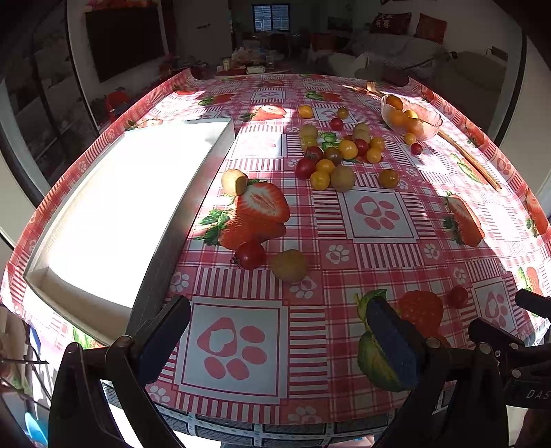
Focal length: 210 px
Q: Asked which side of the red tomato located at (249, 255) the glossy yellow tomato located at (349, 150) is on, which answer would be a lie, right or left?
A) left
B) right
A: A) left
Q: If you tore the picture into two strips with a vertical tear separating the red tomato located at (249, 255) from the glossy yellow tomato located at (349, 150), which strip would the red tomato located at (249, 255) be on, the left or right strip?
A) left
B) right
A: A) left
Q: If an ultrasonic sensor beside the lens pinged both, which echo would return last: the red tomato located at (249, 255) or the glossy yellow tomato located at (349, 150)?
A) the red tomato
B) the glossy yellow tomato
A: B) the glossy yellow tomato
